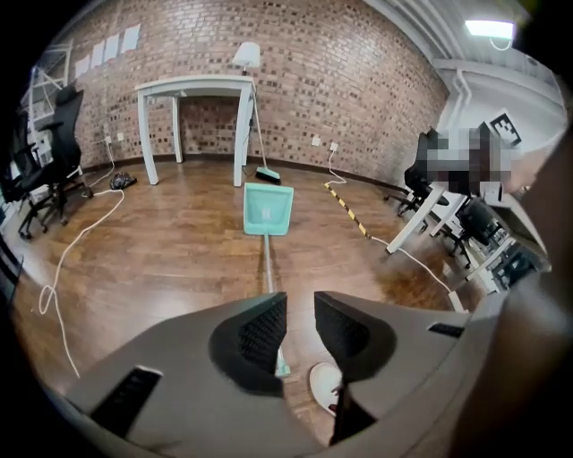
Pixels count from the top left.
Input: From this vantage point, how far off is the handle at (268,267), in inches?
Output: Roughly 19.3 inches.
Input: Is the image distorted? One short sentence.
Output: Yes, it has a wide fisheye distortion with dark, curved edges.
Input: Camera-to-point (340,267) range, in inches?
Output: Roughly 24.6 inches.
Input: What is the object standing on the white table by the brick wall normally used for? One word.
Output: Lighting
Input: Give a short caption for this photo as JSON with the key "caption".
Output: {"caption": "A gripper's view of a room with a brick wall, a white table and a dustpan on a wooden floor"}
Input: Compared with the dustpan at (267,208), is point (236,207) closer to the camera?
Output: No.
